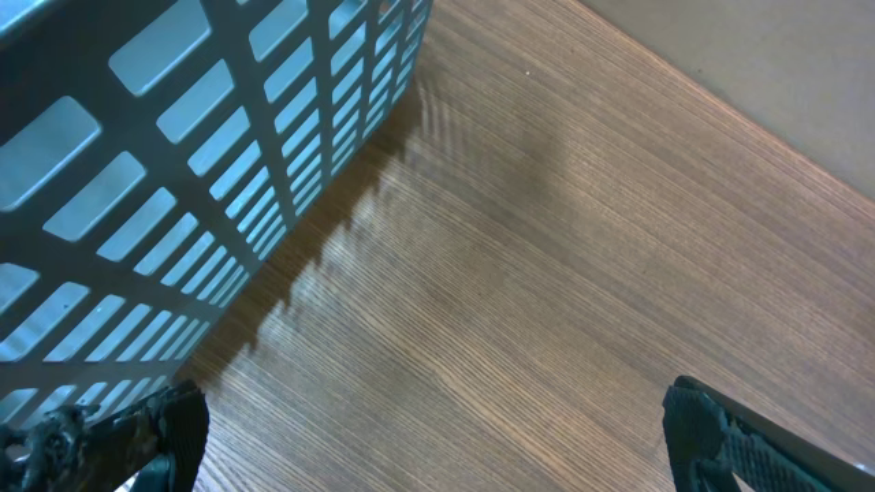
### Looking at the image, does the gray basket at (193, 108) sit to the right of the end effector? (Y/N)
N

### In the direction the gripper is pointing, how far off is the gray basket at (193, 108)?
roughly 0.059 meters

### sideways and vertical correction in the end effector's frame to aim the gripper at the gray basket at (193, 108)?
left 0.069 meters, up 0.053 meters

